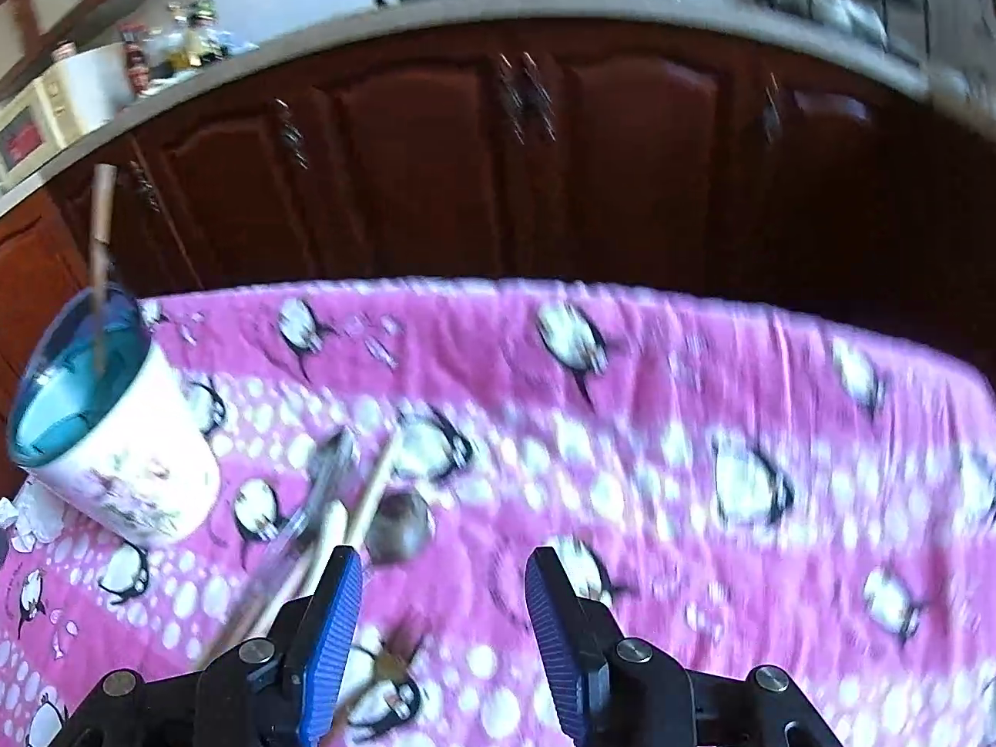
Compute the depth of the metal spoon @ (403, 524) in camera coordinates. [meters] 0.242 m
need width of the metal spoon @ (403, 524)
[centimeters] 3.3 cm
